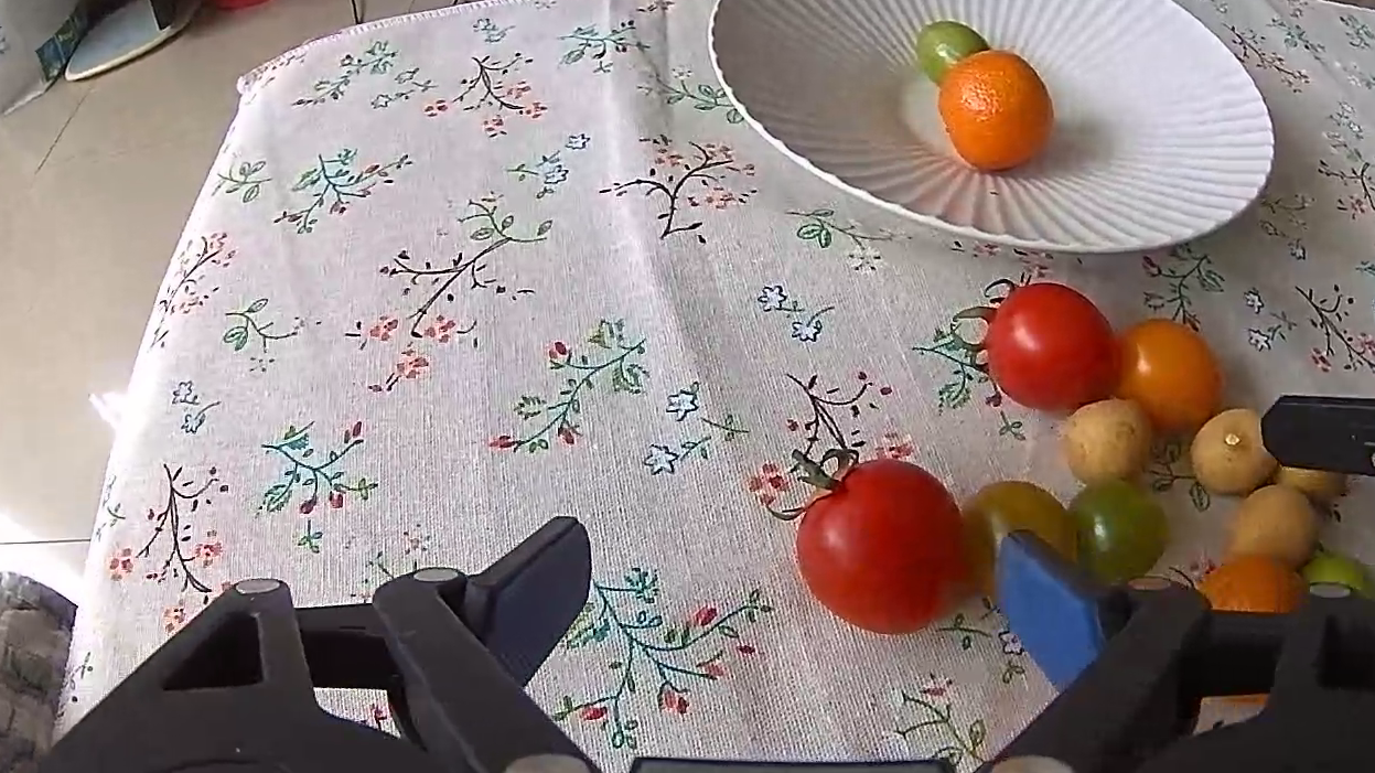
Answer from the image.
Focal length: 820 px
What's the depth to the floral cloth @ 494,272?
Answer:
Around 9.7 in.
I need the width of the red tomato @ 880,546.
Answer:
Maybe 1.4 in.
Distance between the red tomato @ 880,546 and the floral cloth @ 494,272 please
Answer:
Approximately 6.0 in.
